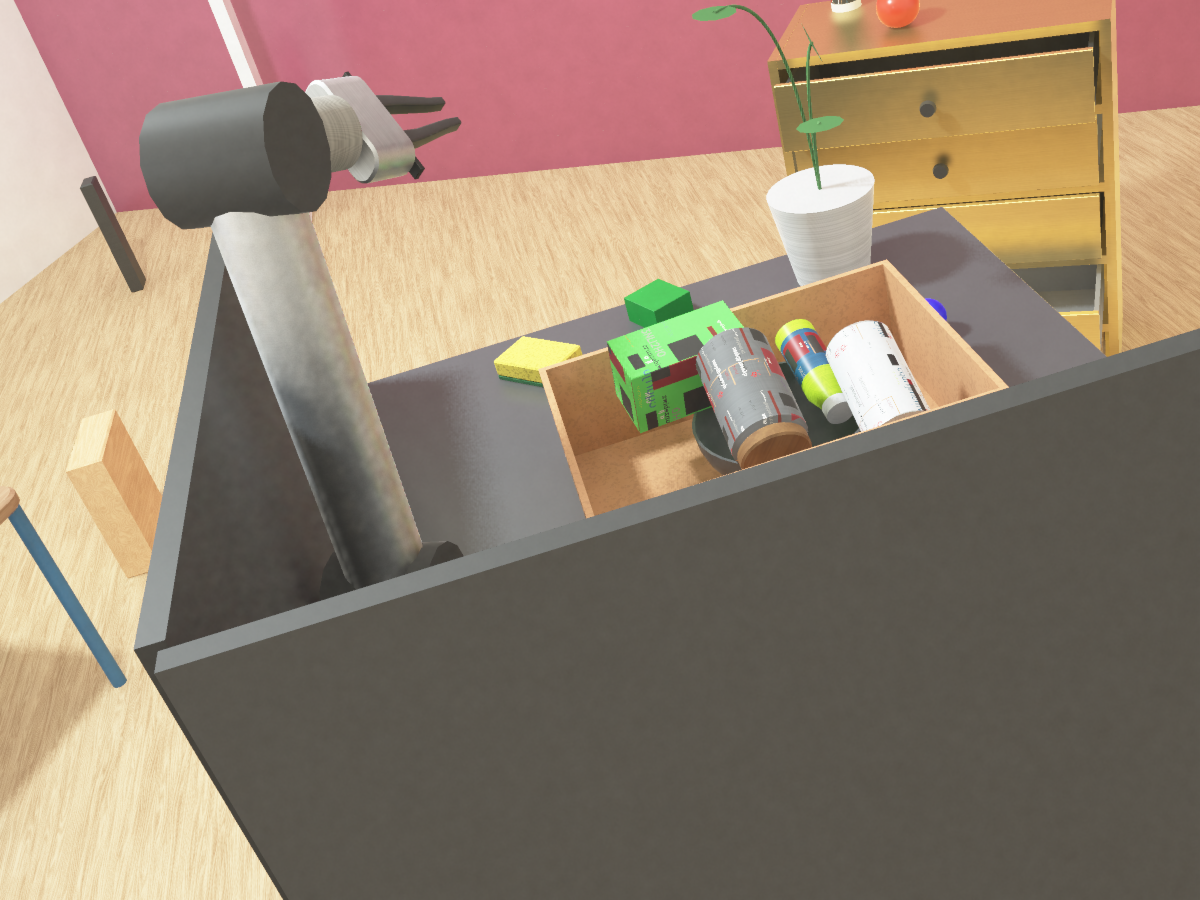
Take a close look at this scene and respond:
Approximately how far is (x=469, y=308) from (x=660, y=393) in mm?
2216

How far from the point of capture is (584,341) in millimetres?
1699

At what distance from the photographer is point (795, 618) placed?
0.828 m

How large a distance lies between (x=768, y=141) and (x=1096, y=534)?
3.180 metres

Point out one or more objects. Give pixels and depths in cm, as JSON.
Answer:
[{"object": "box", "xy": [666, 366], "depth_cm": 130.5}, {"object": "bottle", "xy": [812, 369], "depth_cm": 132.2}]

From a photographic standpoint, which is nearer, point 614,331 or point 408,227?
point 614,331

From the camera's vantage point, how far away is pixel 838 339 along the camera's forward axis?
1.266 metres

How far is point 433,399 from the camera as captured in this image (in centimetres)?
167.0

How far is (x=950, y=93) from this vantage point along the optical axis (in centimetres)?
217.6

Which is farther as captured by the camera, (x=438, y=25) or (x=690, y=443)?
(x=438, y=25)

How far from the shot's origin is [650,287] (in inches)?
66.93

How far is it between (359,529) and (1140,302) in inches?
84.07

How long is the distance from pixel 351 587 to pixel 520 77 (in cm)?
310.6

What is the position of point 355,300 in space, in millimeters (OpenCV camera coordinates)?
(-690, -422, 3696)

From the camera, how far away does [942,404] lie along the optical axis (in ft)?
4.505

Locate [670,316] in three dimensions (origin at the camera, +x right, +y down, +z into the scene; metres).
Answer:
(0.090, -0.170, 1.663)

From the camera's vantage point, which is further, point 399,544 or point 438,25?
point 438,25

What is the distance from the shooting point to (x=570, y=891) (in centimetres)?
92.4
